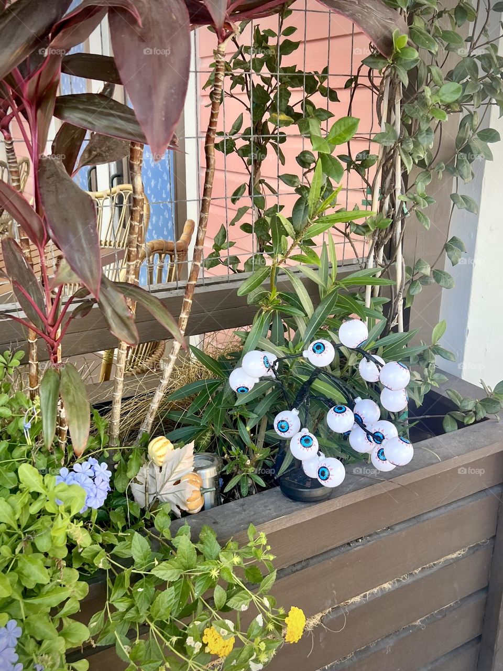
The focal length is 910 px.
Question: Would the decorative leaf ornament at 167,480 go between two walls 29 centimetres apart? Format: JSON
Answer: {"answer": true}

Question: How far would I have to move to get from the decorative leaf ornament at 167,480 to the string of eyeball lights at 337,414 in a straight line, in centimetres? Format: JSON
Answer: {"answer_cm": 34.6}

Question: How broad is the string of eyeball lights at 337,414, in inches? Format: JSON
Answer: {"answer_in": 14.5}

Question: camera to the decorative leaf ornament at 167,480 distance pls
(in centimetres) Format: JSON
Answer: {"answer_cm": 172.0}

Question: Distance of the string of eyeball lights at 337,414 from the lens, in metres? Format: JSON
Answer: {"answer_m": 1.726}

